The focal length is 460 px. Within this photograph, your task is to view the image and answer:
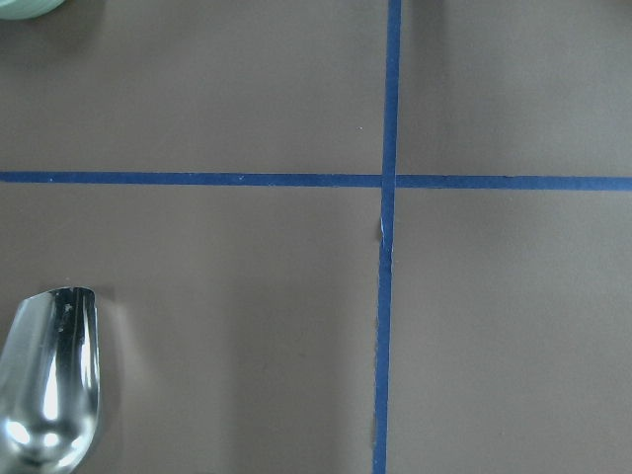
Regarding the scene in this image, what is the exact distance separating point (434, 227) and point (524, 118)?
10.5 cm

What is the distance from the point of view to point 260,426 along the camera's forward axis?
363mm

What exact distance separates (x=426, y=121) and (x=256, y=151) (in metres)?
0.14

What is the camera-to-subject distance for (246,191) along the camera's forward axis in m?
0.37

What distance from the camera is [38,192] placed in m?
0.40

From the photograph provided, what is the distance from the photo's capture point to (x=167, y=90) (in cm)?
38.1

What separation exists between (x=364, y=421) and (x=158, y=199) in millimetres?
243

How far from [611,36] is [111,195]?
1.346ft

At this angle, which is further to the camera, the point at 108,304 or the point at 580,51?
the point at 108,304

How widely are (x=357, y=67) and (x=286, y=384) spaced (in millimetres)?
256

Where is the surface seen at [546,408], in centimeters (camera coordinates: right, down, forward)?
(16.8, 12.7, 33.4)

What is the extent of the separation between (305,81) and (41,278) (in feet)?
0.92

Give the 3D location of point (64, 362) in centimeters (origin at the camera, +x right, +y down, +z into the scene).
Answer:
(-20.3, 10.3, 36.7)

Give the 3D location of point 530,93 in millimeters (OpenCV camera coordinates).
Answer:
(160, -106, 341)

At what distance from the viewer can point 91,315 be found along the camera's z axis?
37.8cm

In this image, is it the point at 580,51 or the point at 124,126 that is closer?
the point at 580,51

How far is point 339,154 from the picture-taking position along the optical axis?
360 millimetres

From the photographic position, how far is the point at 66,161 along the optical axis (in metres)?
0.39

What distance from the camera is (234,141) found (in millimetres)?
372

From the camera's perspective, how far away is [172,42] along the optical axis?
1.251ft
